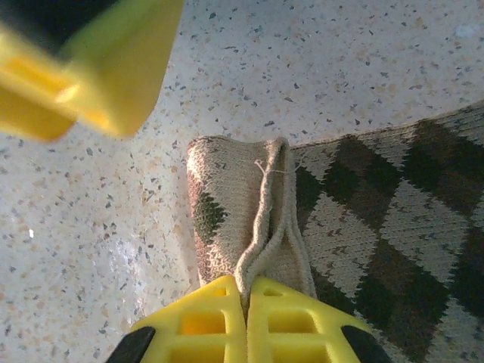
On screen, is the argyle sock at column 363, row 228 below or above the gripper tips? above
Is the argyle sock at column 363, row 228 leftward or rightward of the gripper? right
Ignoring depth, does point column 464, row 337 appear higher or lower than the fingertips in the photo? lower
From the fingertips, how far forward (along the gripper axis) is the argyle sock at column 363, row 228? about 0.6 inches
